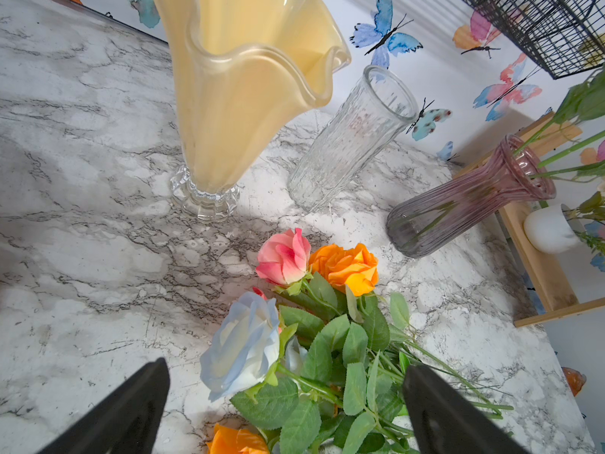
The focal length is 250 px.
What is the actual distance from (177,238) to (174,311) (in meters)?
0.08

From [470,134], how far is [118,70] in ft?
2.55

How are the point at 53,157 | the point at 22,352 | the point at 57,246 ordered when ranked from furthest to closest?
1. the point at 53,157
2. the point at 57,246
3. the point at 22,352

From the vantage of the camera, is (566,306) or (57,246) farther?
(566,306)

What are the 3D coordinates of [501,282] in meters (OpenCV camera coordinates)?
(0.454, 0.121, 0.615)

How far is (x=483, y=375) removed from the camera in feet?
1.51

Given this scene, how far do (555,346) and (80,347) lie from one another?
0.91 m

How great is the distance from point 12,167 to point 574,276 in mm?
1047

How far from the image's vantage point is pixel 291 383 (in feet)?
0.72

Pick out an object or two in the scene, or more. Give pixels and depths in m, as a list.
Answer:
- pale blue-white rose [240,345]: 0.186 m

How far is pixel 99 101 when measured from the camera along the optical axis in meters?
0.32

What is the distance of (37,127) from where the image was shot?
269 millimetres

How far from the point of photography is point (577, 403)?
0.58 metres

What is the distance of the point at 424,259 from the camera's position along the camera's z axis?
0.51 meters

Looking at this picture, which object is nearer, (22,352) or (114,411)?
(114,411)

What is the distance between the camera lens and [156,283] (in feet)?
0.87

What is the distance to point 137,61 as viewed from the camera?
36.9cm

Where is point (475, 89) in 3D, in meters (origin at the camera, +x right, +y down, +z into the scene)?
(0.376, -0.281, 0.591)
